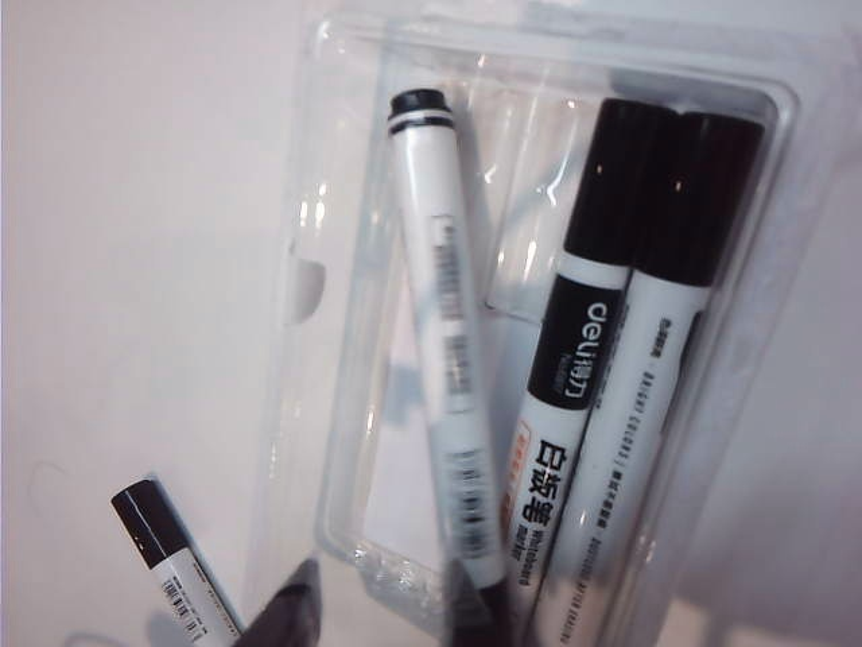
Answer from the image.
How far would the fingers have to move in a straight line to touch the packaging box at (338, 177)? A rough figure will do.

4 in.

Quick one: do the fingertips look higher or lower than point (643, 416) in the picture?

Lower.

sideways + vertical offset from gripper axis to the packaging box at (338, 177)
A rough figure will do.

Left: 1 in, then up: 1 in.

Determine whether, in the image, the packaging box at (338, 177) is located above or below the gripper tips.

Above.

